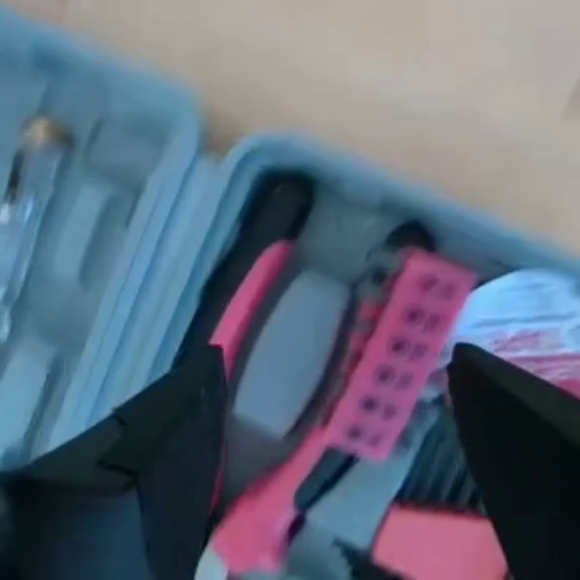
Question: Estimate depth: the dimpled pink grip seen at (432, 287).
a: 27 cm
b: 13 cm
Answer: b: 13 cm

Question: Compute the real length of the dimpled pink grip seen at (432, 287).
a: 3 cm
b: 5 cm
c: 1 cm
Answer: b: 5 cm

